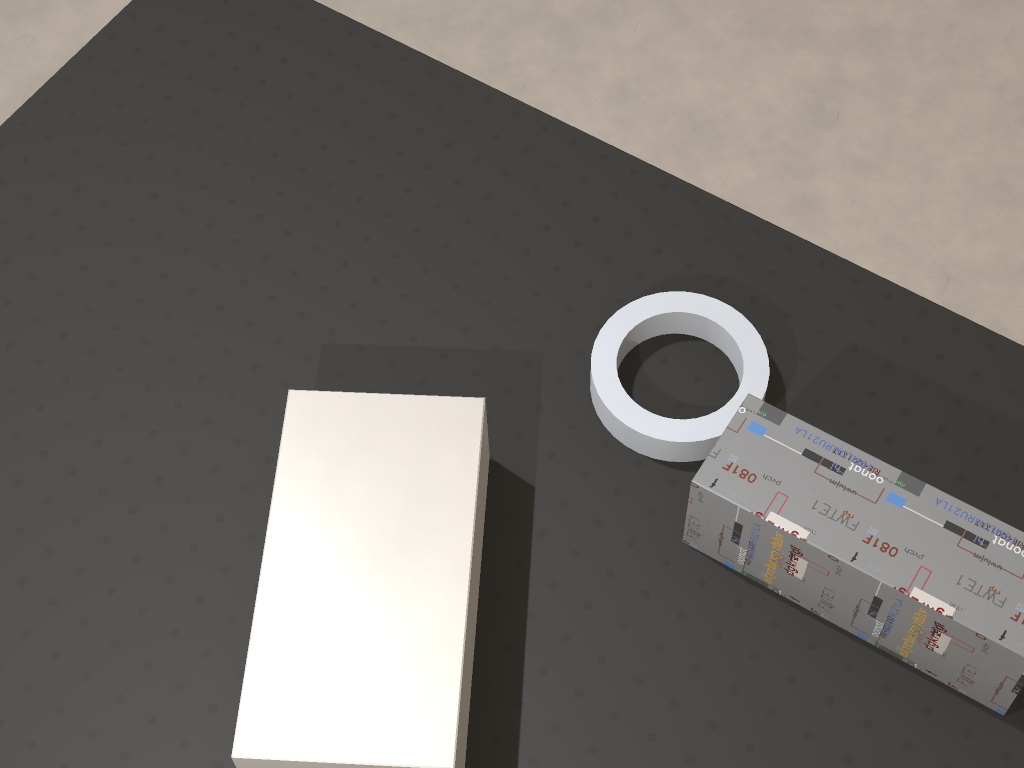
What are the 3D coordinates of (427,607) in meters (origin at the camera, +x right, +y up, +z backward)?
(-0.044, -0.116, -0.856)

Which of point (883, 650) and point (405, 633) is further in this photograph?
point (883, 650)

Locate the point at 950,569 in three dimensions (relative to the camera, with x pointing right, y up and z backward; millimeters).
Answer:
(228, -96, -854)

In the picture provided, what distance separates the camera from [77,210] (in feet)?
3.561

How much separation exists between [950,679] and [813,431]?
0.153m

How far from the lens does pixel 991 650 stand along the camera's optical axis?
2.763ft

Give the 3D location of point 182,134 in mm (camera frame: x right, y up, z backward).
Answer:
(-224, 169, -1118)

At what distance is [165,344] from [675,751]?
0.404 meters

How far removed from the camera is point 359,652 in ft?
2.769

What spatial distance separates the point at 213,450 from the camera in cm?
98.8

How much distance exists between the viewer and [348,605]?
33.77 inches

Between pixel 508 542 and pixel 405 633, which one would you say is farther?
pixel 508 542

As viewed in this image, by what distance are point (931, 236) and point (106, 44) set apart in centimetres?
120.7

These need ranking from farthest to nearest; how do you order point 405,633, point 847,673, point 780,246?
point 780,246
point 847,673
point 405,633

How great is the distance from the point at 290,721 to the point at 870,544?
313 millimetres

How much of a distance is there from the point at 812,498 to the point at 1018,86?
1.471m

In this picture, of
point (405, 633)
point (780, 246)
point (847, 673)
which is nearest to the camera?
point (405, 633)

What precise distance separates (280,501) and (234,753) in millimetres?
141

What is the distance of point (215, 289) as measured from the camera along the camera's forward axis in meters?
1.050

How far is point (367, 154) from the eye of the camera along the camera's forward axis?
3.624 ft

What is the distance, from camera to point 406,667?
2.753 feet

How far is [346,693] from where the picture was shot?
832mm
